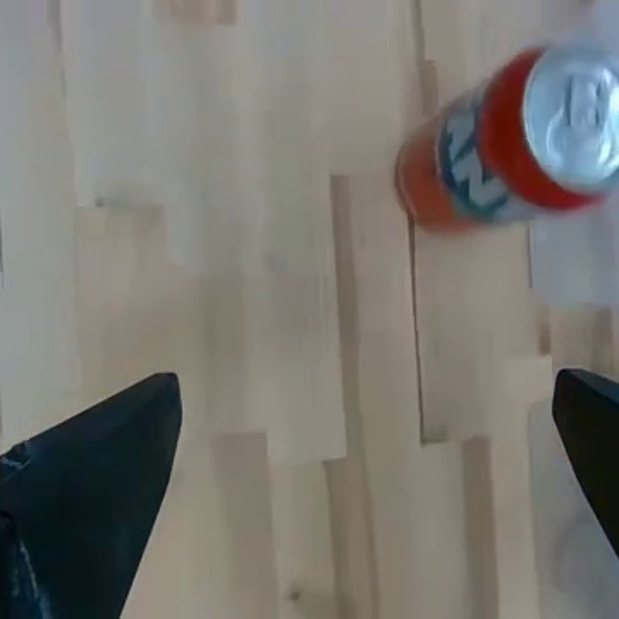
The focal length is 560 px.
Prompt: For alignment with the red soda can located at column 532, row 145, would you move the gripper left or right?
Response: right

Prompt: wrist view, fingers at the red soda can located at column 532, row 145, up or down?
Response: up

Prompt: How far back from the lens is the red soda can located at column 532, row 145?
Response: 19.8 centimetres

